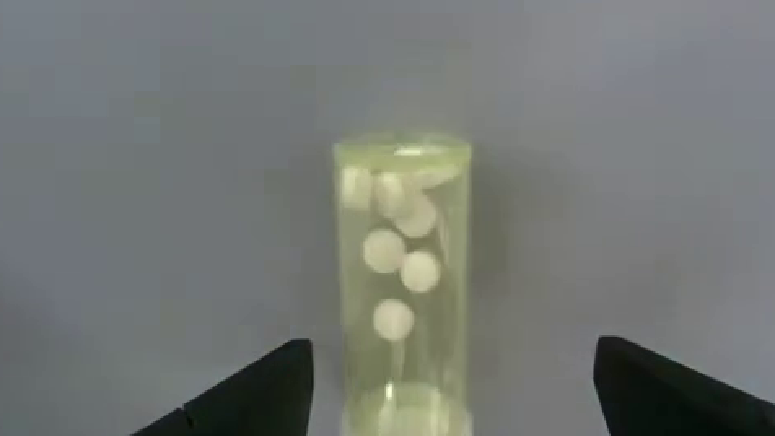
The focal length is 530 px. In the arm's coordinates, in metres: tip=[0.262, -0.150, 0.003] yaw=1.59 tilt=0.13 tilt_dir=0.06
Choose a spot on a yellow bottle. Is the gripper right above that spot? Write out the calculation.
Yellow bottle: at (406, 305)
Where the gripper would land: (469, 368)
Error right in the picture ~ -0.013 m
Error up in the picture ~ 0.016 m
Picture right, in the arm's axes = (cos(yaw), sin(yaw)) = (cos(1.59), sin(1.59)) = (-0.019, 1.000)
Picture up, in the arm's axes = (-sin(yaw), cos(yaw)) = (-1.000, -0.019)
Move = error right * picture right + error up * picture up = -0.013 * (-0.019, 1.000) + 0.016 * (-1.000, -0.019) = (-0.016, -0.013) m
Goal = tip + move = (0.262, -0.150) + (-0.016, -0.013) = (0.246, -0.163) m
Length of the move = sqrt((-0.016)**2 + (-0.013)**2) = 0.021 m
Lined up (within 0.02 m)? 0.021 >= 0.02, so no
